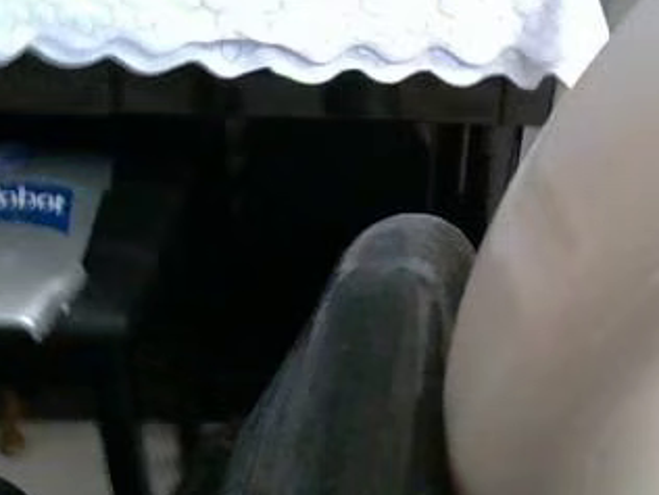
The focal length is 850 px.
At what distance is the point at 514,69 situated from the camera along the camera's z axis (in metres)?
0.646

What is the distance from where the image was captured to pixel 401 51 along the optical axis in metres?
0.644

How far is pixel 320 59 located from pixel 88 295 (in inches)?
11.04

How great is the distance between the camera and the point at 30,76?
674mm

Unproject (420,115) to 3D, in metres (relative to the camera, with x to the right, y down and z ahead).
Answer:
(0.073, -0.105, 0.672)

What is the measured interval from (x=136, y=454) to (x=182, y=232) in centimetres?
21.8

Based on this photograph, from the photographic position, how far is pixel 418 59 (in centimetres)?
64.6

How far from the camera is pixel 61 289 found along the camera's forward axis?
0.721m

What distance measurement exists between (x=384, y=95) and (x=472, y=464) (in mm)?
622

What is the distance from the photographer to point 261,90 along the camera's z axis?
0.667 meters

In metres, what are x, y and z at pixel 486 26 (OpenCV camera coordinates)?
(0.120, -0.168, 0.635)

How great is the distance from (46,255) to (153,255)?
0.096 meters

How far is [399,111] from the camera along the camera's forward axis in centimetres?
67.1

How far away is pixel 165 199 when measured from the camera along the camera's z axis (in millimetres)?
858

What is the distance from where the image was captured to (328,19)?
637mm

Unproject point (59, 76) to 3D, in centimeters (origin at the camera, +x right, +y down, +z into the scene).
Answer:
(-20.3, -13.0, 67.2)
